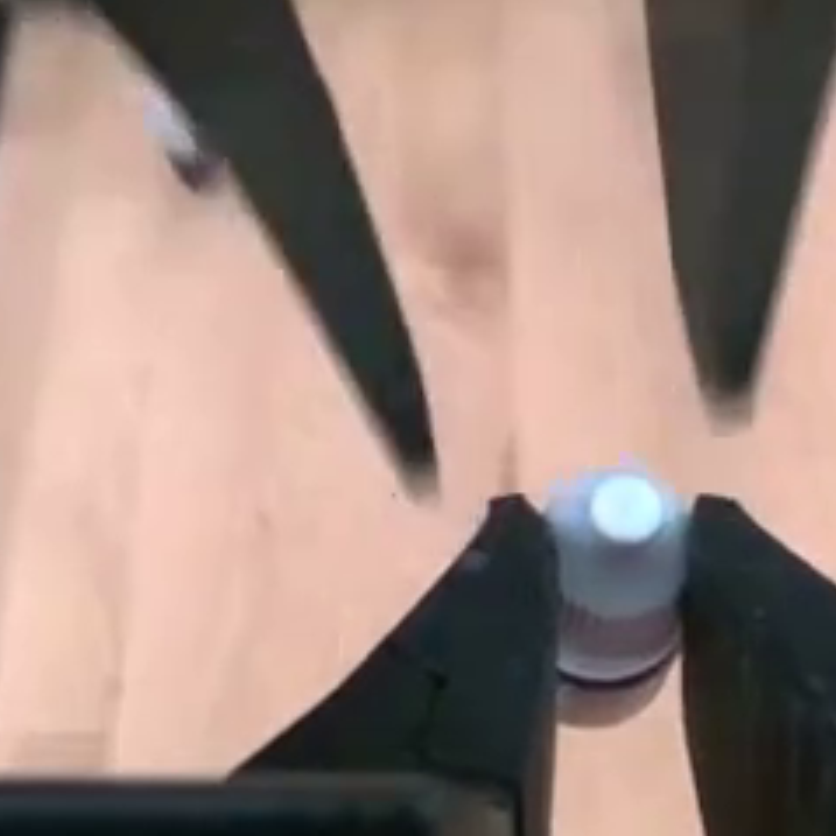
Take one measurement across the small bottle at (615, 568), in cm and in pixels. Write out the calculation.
Physical span ≈ 2.0 cm
Edge pixels: (615, 473), (615, 683)
Span in the image = 683 - 473 = 210 px
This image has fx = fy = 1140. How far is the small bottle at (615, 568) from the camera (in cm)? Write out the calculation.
Depth = focal length * physical span / span in the image = 1140 * 2.0 / 210 = 10.9 cm
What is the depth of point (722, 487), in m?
0.386
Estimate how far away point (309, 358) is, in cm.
43.4
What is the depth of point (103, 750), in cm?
37.9
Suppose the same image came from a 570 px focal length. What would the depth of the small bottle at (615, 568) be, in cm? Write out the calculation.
Depth = focal length * physical span / span in the image = 570 * 2.0 / 210 = 5.4 cm
